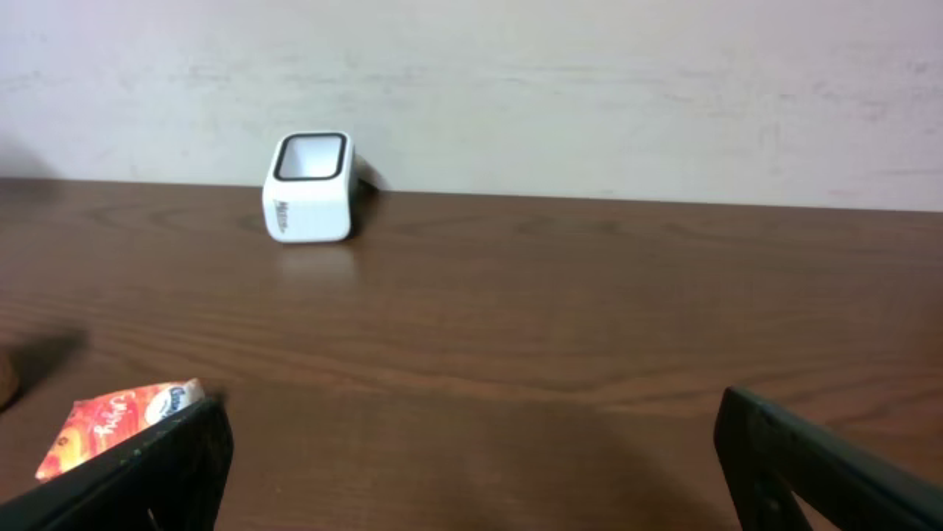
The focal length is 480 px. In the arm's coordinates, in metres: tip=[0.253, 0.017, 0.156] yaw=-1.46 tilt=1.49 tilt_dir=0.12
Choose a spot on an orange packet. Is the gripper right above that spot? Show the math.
Orange packet: at (109, 418)
Going straight down, the gripper lands: below the picture
Offset right in the picture ≈ -0.209 m
Offset up in the picture ≈ 0.125 m
Picture right, in the arm's axes = (cos(yaw), sin(yaw)) = (cos(-1.46), sin(-1.46)) = (0.111, -0.994)
Picture up, in the arm's axes = (-sin(yaw), cos(yaw)) = (0.994, 0.111)
Move = offset right * picture right + offset up * picture up = -0.209 * (0.111, -0.994) + 0.125 * (0.994, 0.111) = (0.101, 0.222) m
Target = tip + move = (0.253, 0.017) + (0.101, 0.222) = (0.354, 0.239) m
Distance to move = sqrt(0.101^2 + 0.222^2) = 0.244 m
Lined up (within 0.02 m)? 0.244 >= 0.02, so no
